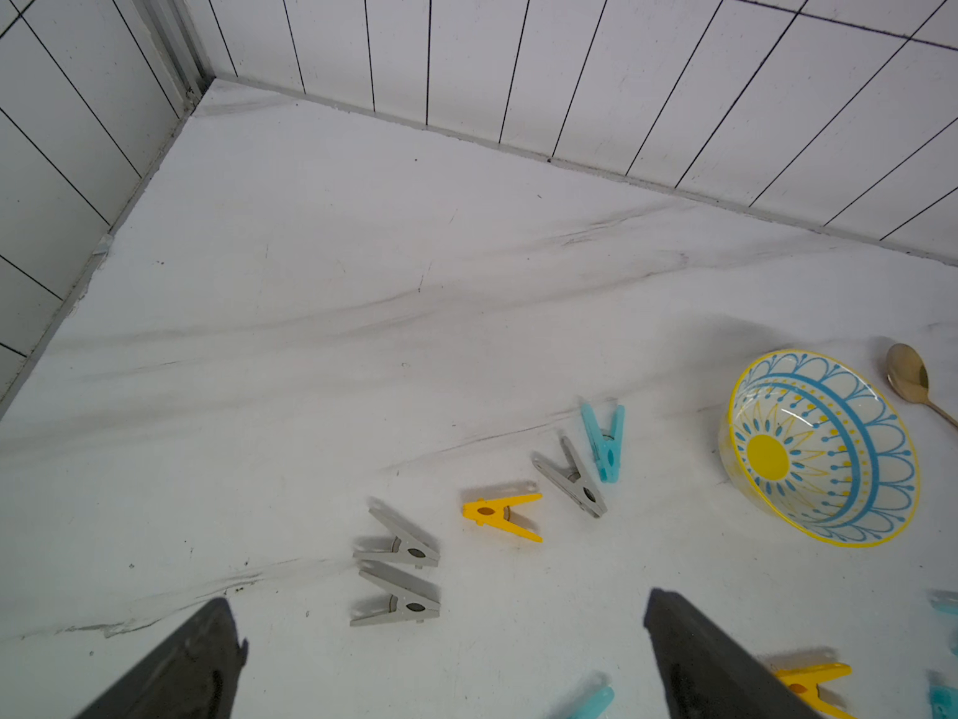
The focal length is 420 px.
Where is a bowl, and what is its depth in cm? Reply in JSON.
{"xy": [816, 446], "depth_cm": 31.1}
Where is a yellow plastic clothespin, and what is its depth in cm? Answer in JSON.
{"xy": [484, 511], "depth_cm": 28.8}
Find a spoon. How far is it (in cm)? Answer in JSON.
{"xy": [906, 368], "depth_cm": 34.2}
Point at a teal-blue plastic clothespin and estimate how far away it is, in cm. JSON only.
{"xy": [605, 444], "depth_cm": 30.8}
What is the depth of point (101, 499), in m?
0.281
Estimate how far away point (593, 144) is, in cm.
41.4
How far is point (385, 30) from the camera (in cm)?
37.4
